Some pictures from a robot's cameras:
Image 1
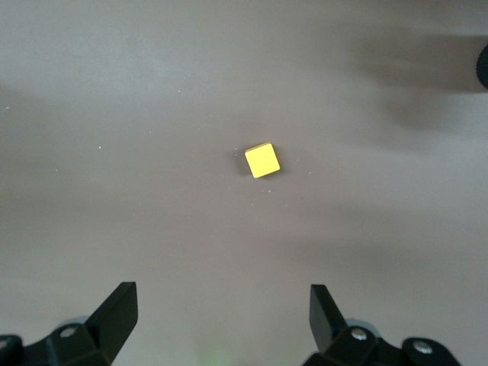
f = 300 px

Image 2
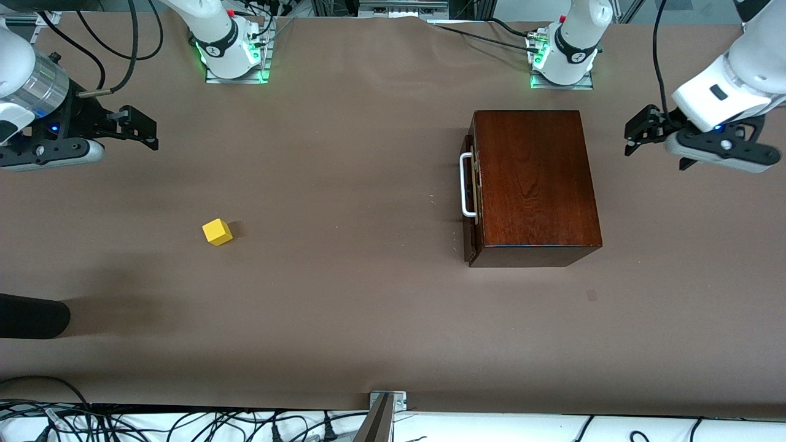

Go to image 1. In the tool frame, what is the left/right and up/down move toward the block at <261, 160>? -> Right: 4.3 cm and up: 5.9 cm.
